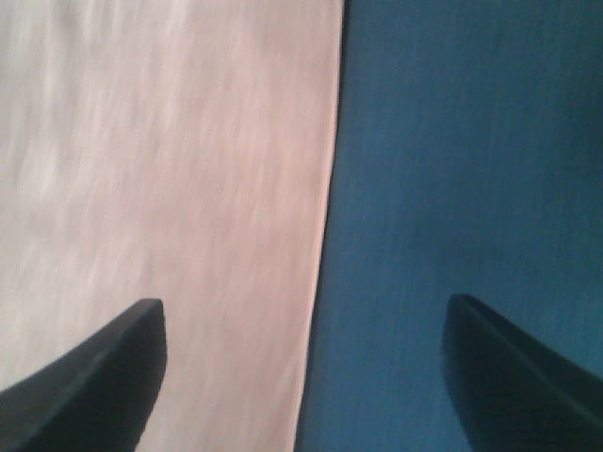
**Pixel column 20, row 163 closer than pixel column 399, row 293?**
no

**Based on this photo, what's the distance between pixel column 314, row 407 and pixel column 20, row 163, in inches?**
9.9

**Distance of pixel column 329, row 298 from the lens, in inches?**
10.6

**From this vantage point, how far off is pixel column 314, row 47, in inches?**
10.4

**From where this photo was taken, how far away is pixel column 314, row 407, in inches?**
10.9

